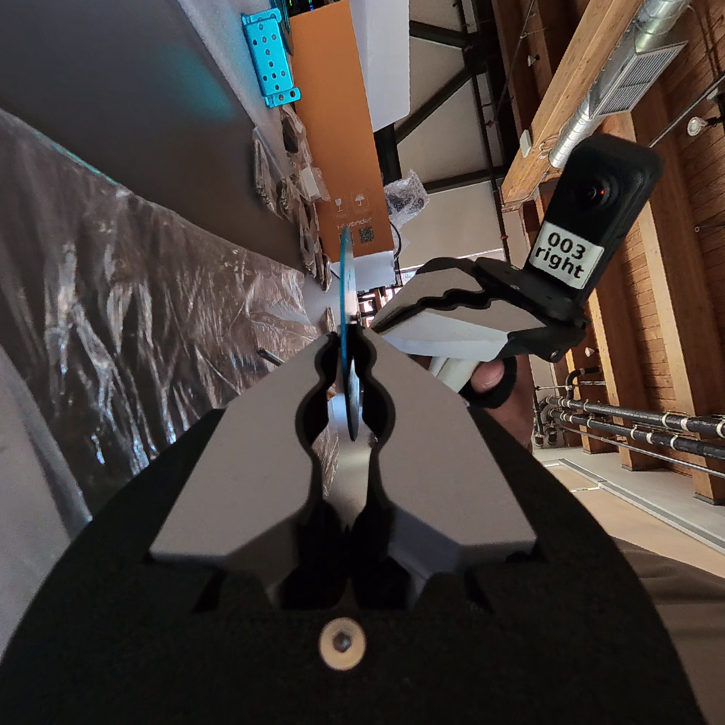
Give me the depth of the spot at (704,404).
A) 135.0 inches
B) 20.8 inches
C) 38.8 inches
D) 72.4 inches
A) 135.0 inches

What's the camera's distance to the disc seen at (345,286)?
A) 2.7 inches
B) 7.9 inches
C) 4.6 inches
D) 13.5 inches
C) 4.6 inches

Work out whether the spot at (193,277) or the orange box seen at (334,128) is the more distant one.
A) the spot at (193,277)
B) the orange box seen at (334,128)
B) the orange box seen at (334,128)

